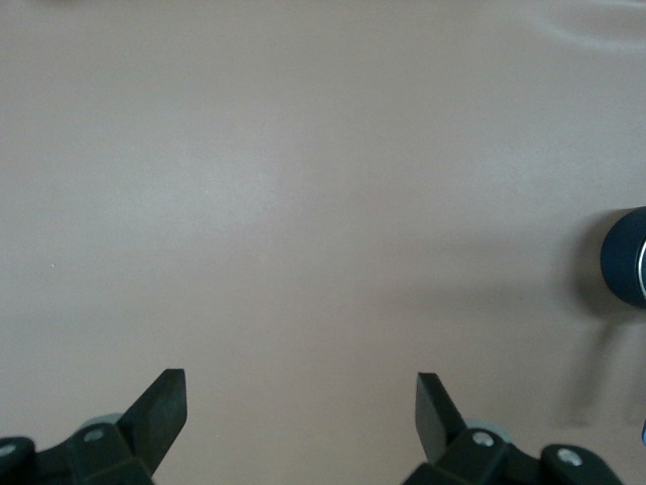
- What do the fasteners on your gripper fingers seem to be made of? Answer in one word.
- Metal
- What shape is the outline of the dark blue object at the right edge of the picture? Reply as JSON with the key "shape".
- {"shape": "round"}
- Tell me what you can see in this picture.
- Two black gripper fingers reach in from the bottom over a plain, pale greyish surface, with a rounded dark blue object partly in view at the right edge.
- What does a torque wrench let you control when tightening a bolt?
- The tightening torque applied
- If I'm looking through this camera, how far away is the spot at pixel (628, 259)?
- Along the camera's viewing axis, the spot at pixel (628, 259) is 53.7 cm out.
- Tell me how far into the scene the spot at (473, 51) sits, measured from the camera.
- The depth of the spot at (473, 51) is 58.7 cm.
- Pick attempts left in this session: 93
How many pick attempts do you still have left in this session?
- I have 93 pick attempts left in this session.
